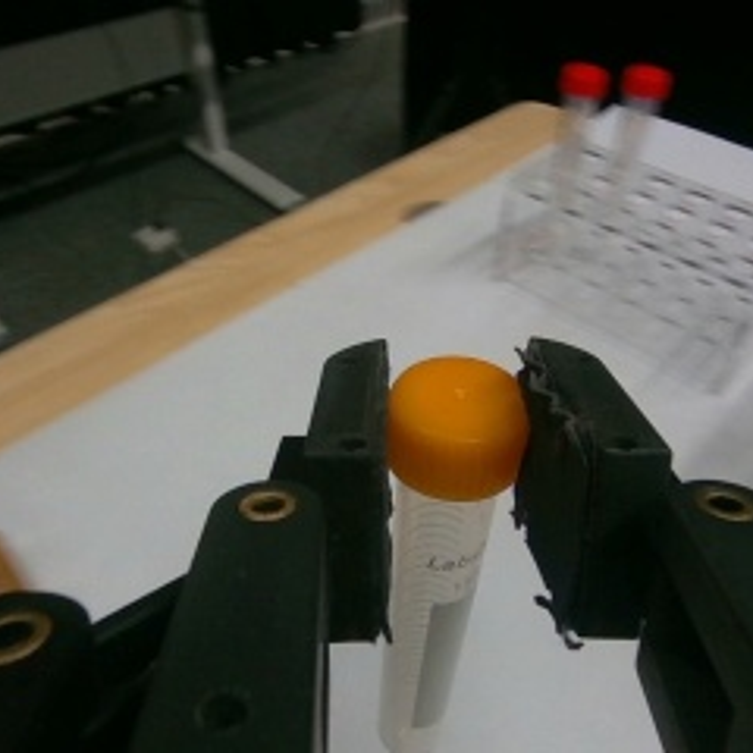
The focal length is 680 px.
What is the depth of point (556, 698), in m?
0.256
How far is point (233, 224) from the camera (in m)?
1.640
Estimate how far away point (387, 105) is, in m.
2.147
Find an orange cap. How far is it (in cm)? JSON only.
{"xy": [453, 400], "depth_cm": 9.4}
